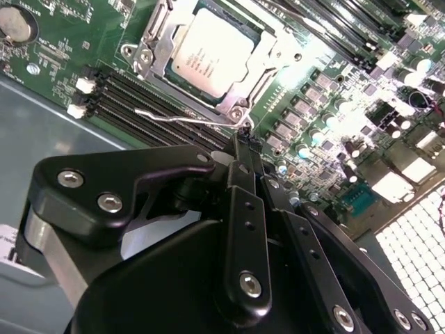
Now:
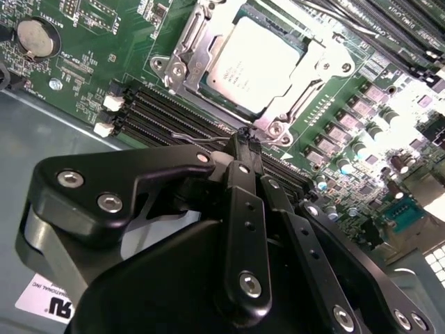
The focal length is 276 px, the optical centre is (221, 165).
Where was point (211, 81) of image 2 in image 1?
[175, 67]
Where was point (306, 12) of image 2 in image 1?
[258, 5]
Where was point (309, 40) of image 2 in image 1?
[262, 30]
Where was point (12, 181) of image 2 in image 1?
out of view
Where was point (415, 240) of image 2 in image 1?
[369, 221]
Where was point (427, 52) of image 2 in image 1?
[367, 44]
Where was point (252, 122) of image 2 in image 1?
[214, 107]
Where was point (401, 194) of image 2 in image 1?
[354, 178]
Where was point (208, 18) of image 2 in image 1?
[171, 9]
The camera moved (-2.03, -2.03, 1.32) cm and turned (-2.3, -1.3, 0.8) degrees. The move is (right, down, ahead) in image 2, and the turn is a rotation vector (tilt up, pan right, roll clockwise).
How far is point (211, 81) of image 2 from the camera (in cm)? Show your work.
Same point in image 1: (175, 67)
Lens distortion: small
Without the rotation = (175, 67) rotated by (2.3, 1.3, -0.8) degrees = (179, 55)
Disparity in x = 179 - 211 = -32 px
Pixels from centre = 179 - 221 = -42 px
Depth = (focal length * move right - pixels from centre * move ahead) / disparity = (276 * (-2.03) - (-42) * 1.32) / (-32) = (-560.28 - (-55.44)) / (-32) = -504.84 / (-32) = 15.8 cm
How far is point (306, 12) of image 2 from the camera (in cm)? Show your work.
Same point in image 1: (258, 5)
Lens distortion: small
Without the rotation = (258, 5) rotated by (2.3, 1.3, -0.8) degrees = (263, -11)
Disparity in x = 263 - 306 = -43 px
Pixels from centre = 263 - 221 = 42 px
Depth = (focal length * move right - pixels from centre * move ahead) / disparity = (276 * (-2.03) - 42 * 1.32) / (-43) = (-560.28 - 55.44) / (-43) = -615.72 / (-43) = 14.3 cm
